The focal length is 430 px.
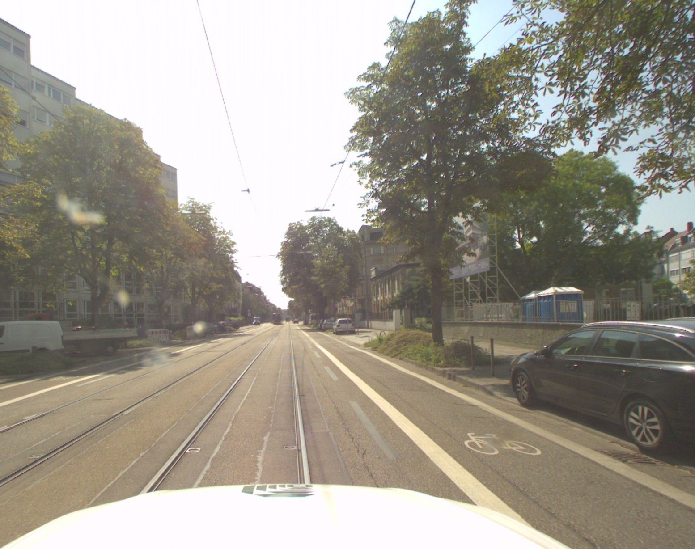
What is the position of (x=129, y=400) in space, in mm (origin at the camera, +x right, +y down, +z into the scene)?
(-4404, 2495, 7915)

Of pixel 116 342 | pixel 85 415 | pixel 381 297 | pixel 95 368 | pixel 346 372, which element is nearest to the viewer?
pixel 85 415

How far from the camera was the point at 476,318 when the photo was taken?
24403 mm

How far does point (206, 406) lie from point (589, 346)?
607cm

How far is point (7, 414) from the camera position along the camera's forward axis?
270 inches

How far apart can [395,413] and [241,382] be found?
4579 millimetres

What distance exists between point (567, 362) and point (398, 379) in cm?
432

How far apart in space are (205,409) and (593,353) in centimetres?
599

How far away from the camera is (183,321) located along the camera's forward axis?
70.5 metres

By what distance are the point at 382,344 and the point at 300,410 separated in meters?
13.4

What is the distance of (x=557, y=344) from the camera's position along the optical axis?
766 cm

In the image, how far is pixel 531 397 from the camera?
25.9 feet

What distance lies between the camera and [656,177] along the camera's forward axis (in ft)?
23.1

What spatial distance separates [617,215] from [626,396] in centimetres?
3603

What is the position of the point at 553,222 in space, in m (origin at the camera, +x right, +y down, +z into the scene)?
(14.04, -3.42, 34.23)

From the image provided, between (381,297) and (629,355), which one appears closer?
(629,355)

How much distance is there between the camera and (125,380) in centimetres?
1081

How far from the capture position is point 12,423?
6.10 meters

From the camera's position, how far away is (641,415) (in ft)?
18.5

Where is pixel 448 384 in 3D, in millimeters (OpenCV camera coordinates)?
(2305, 2600, 10670)

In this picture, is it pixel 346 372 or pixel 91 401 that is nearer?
pixel 91 401

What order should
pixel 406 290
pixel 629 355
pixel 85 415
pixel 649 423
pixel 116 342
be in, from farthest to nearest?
pixel 406 290, pixel 116 342, pixel 85 415, pixel 629 355, pixel 649 423

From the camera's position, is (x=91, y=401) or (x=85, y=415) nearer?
(x=85, y=415)
